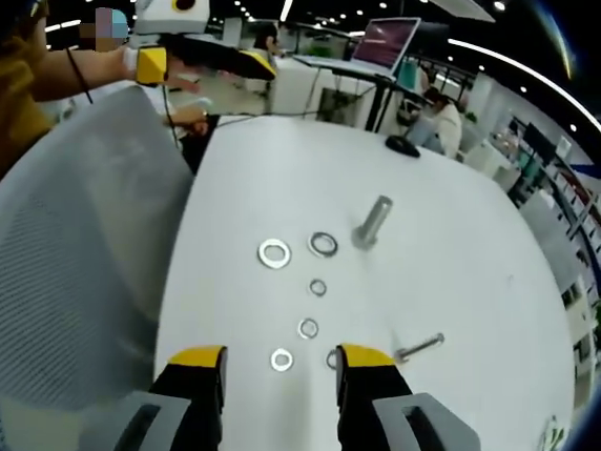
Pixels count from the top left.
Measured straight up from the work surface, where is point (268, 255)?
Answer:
Approximately 0.0 inches.
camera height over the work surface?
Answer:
Approximately 7.4 inches.
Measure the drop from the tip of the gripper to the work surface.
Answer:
Approximately 2.0 inches.
